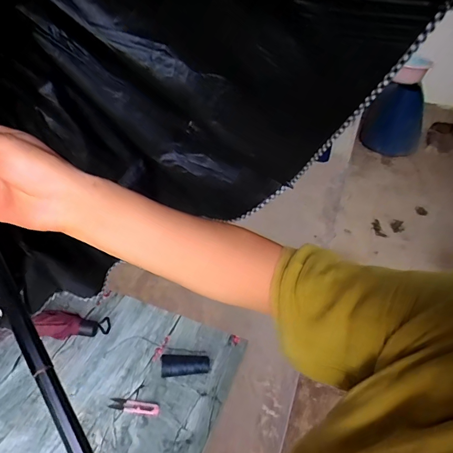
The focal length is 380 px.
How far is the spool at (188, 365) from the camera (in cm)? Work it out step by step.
Opposite edges: (161, 366), (209, 364)
True size ~ 10.6 cm
Size in pixels = sqrt((209 - 161)**2 + (366 - 364)**2) = 48 px
Distance = focal length * true size / size in pixels = 380 * 10.6 / 48 = 83.9 cm
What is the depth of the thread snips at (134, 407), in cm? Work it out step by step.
Opposite edges: (108, 405), (159, 412)
True size ~ 10.4 cm
Size in pixels = sqrt((159 - 108)**2 + (412 - 405)**2) = 51 px
Distance = focal length * true size / size in pixels = 380 * 10.4 / 51 = 77.5 cm
